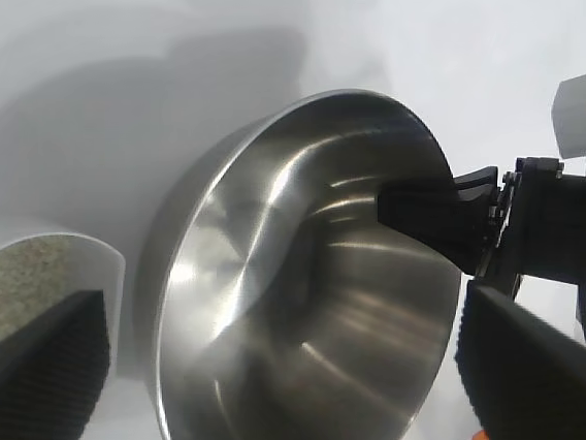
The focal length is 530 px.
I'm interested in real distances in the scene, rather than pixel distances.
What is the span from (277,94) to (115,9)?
0.113 metres

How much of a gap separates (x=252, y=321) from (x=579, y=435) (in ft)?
0.908

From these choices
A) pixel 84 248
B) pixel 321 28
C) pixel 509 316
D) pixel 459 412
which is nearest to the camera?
pixel 509 316

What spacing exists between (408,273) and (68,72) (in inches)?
9.02

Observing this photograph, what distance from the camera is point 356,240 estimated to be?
1.165ft

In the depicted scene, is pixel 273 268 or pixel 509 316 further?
pixel 273 268

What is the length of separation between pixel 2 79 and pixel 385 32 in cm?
26.8

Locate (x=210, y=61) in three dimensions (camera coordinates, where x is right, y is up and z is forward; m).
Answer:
(-0.048, 0.092, 0.306)

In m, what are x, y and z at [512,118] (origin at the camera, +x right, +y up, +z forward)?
(0.225, 0.105, 0.549)

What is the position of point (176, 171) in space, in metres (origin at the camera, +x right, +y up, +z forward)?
(-0.067, 0.028, 0.309)

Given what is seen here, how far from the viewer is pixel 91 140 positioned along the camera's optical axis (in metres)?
0.272

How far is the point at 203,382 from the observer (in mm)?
310

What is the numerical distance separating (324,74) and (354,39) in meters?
0.037

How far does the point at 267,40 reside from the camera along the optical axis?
327mm

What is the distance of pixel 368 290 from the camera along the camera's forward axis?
0.356 m

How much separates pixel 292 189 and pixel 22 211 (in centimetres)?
15.4

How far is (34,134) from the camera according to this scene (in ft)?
0.836

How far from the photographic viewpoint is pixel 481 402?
108mm

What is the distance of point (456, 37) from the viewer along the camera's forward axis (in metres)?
0.468

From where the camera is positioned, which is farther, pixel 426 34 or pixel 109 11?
pixel 426 34

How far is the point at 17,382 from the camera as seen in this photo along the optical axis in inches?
3.37

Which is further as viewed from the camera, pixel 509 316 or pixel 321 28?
pixel 321 28

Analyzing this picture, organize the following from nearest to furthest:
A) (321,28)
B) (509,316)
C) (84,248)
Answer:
(509,316) → (84,248) → (321,28)
